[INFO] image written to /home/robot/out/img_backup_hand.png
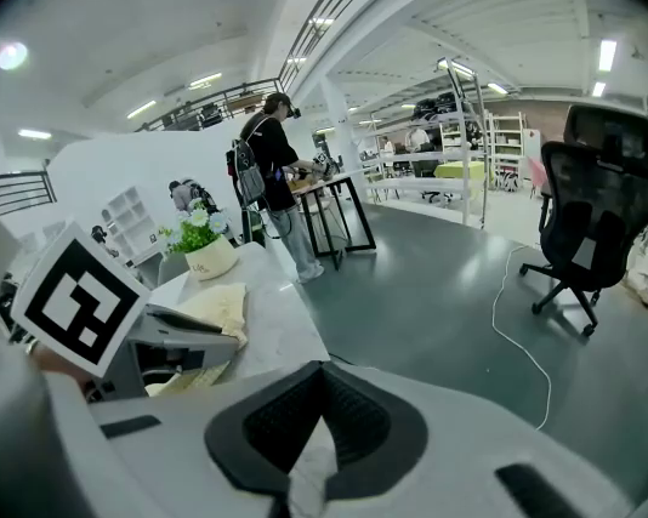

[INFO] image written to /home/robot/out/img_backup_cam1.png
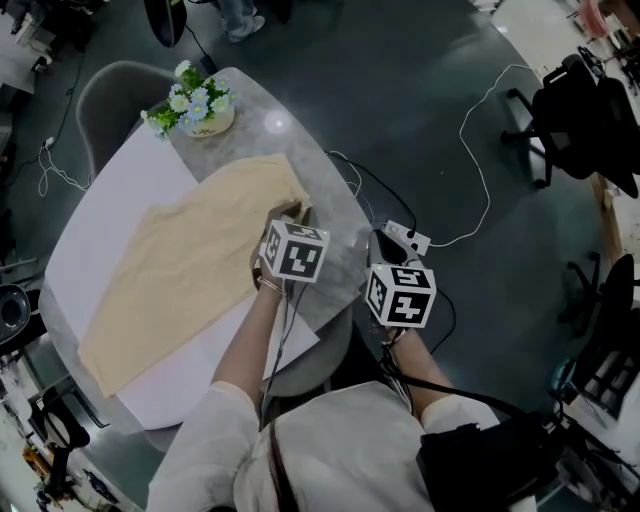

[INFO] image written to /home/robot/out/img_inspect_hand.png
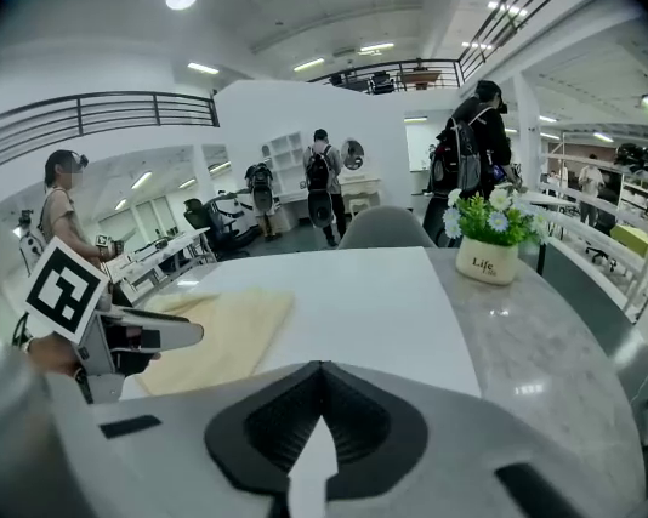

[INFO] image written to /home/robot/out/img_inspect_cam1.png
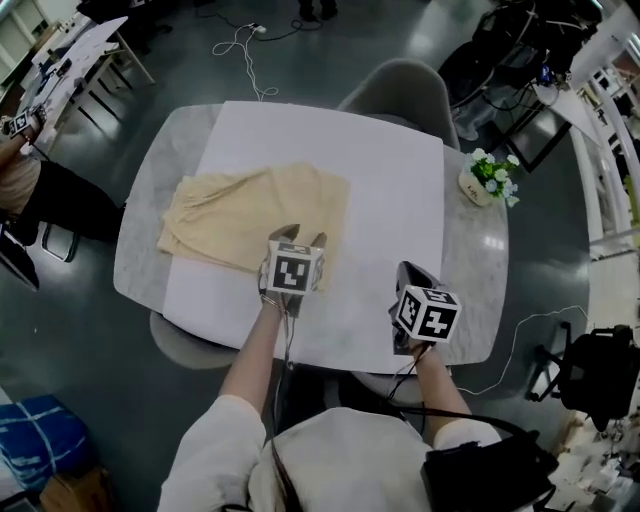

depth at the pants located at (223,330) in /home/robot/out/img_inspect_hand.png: 0.32 m.
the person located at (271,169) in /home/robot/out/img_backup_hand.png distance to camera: 1.09 m.
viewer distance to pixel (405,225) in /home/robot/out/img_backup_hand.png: 2.15 m.
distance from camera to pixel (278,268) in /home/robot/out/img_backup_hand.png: 0.35 m.
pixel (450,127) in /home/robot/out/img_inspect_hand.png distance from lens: 0.79 m.
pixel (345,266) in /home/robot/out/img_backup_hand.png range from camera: 1.71 m.
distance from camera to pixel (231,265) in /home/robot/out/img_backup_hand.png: 0.42 m.
